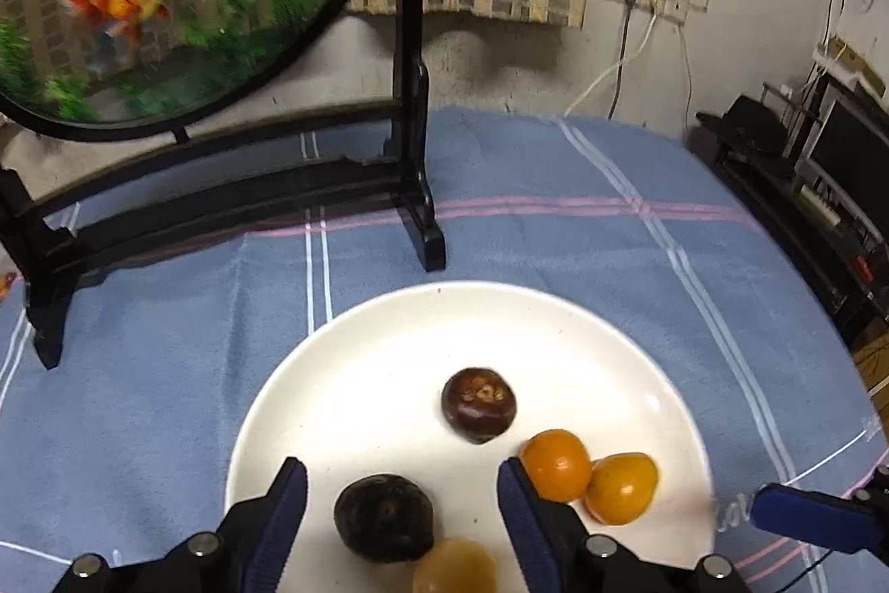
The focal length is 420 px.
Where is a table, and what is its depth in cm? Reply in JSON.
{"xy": [535, 254], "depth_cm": 31.2}
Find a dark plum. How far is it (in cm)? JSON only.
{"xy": [383, 518], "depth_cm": 17.9}
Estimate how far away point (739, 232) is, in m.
0.334
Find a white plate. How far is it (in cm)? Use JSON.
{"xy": [400, 348], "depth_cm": 24.8}
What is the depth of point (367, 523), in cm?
17.8
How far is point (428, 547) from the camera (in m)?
0.178
